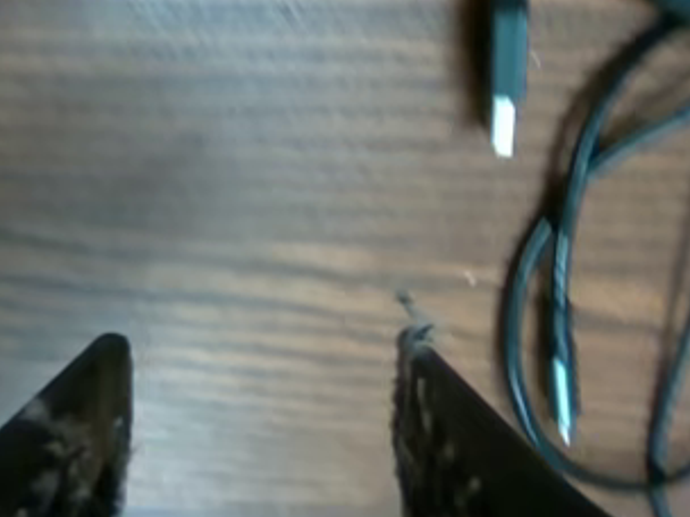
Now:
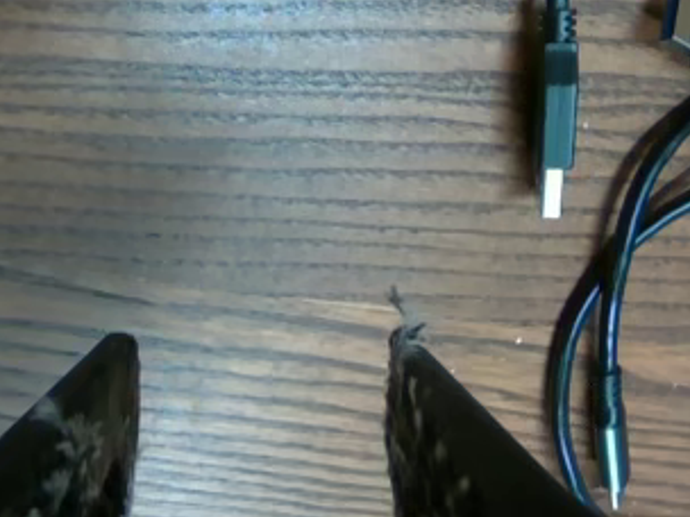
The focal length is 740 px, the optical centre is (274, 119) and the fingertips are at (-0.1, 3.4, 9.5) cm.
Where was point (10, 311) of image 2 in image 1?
out of view
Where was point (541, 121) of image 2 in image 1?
[492, 57]
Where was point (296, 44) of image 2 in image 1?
out of view
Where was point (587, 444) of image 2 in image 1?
[539, 382]
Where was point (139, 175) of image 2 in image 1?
[76, 117]
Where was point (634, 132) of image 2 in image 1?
[584, 64]
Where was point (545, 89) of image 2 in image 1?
[496, 26]
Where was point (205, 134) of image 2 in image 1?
[144, 73]
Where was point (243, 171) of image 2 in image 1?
[185, 111]
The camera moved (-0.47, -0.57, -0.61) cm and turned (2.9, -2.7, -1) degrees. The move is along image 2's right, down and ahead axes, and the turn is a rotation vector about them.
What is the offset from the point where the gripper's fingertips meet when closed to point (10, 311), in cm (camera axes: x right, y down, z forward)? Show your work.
In image 1: out of view, so can't triangulate
Depth ≈ 16.0 cm
Right of the camera = (x − centre x) × depth / focal length = (10 − 274) × 16.0 / 740 = -5.7 cm
Down from the camera = (y − centre y) × depth / focal length = (311 − 119) × 16.0 / 740 = 4.2 cm
From the fingertips = (right, down, depth) − fingertips = (-5.7, 4.2, 16.0) − (-0.1, 3.4, 9.5) = (-5.6, 0.8, 6.5) cm
Would the fingertips close on that exact spot? no
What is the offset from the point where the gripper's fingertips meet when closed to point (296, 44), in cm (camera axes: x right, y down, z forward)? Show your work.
In image 1: out of view, so can't triangulate
Depth ≈ 16.3 cm
Right of the camera = (x − centre x) × depth / focal length = (296 − 274) × 16.3 / 740 = 0.5 cm
Down from the camera = (y − centre y) × depth / focal length = (44 − 119) × 16.3 / 740 = -1.7 cm
From the fingertips = (right, down, depth) − fingertips = (0.5, -1.7, 16.3) − (-0.1, 3.4, 9.5) = (0.6, -5.1, 6.8) cm
Would the fingertips close on that exact spot? no
